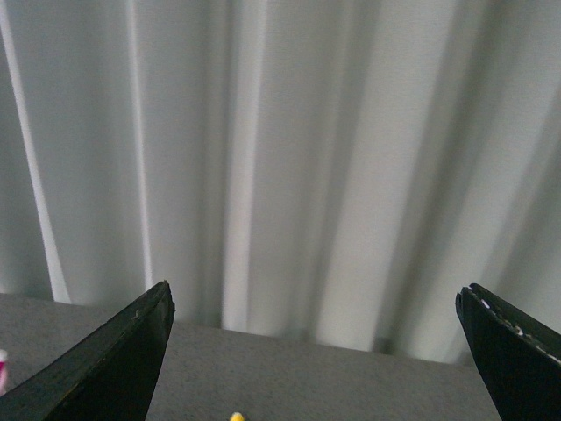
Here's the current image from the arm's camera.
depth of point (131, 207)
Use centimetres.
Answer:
Measured from the camera, point (131, 207) is 56.3 centimetres away.
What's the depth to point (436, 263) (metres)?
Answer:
Point (436, 263) is at a depth of 0.526 metres.
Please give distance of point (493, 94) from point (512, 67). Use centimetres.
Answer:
Straight-line distance, point (493, 94) to point (512, 67): 3.4 centimetres.
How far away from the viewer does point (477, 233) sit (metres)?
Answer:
The distance from the camera to point (477, 233) is 0.482 metres.
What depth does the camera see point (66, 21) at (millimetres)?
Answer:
The camera sees point (66, 21) at a depth of 425 millimetres.
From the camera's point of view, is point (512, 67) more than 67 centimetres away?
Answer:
No
